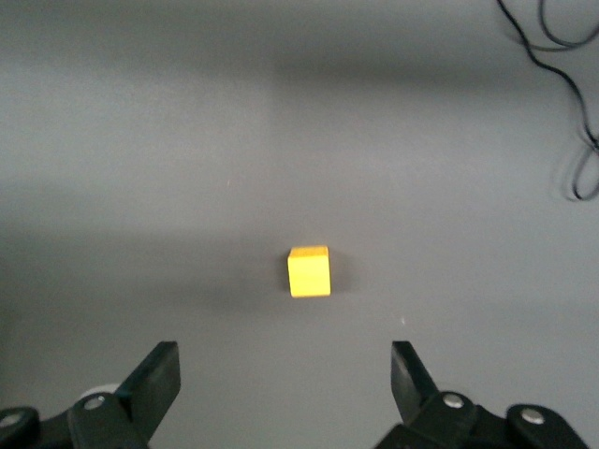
(1) Where along the depth axis is pixel x=526, y=255, counting from the camera (cm)? Say it as you would aloud.
Solution: Forty-nine centimetres
(2) Where along the depth axis is pixel x=297, y=206, counting from the camera (cm)? Say it as you would aloud.
Solution: Forty-nine centimetres
(3) Where along the depth axis is pixel x=476, y=210, counting from the camera (cm)? Say it as you would aloud.
Solution: Forty-eight centimetres
(4) Where along the depth axis is pixel x=504, y=393, counting from the camera (cm)? Say it as you would aloud.
Solution: Fifty-two centimetres
(5) Where along the depth axis is pixel x=336, y=166, counting from the camera (cm)? Say it as you would aloud.
Solution: Forty-eight centimetres
(6) Where along the depth axis is pixel x=276, y=429, counting from the camera (cm)? Say it as you would aloud.
Solution: Fifty-six centimetres
(7) In this picture, how far from the camera is pixel x=193, y=269 (cm)? Say it as you would aloud.
Solution: Fifty-two centimetres
(8) If you stretched a string from pixel x=336, y=166 straight to pixel x=504, y=393, how long would it be (cm)? Say it as you would aloud.
Solution: Forty-one centimetres
